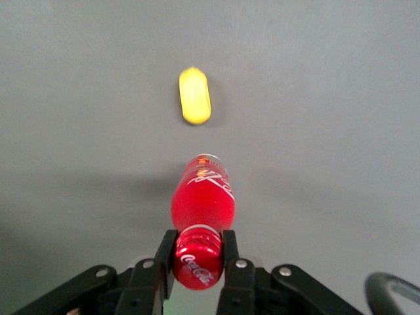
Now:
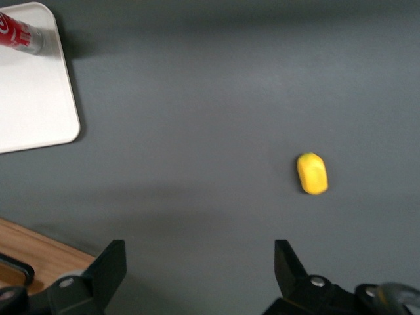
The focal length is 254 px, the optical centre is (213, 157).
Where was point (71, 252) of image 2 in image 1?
out of view
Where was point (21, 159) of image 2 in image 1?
out of view
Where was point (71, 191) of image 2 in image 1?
out of view
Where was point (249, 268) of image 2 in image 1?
[117, 209]
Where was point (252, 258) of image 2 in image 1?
[122, 197]
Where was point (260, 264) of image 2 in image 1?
[130, 205]
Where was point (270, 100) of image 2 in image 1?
out of view
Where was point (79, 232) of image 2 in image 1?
out of view
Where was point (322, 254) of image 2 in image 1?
hidden
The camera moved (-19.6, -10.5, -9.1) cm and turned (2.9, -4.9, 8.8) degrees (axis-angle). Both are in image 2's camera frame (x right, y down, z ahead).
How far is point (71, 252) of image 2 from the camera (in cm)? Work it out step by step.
Match in image 1: out of view, so can't triangulate
Depth ≈ 54.7 cm
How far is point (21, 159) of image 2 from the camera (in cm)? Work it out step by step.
Match in image 1: out of view, so can't triangulate
Depth ≈ 52.9 cm
